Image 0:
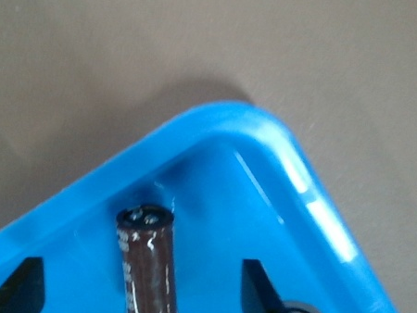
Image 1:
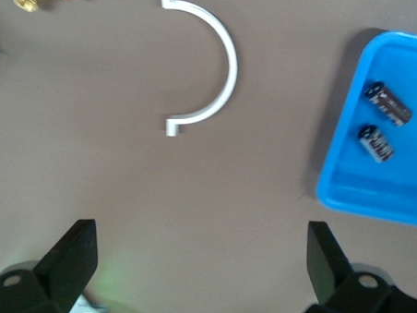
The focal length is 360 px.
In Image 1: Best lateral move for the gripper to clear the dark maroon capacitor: left.
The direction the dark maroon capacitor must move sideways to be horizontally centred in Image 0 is right.
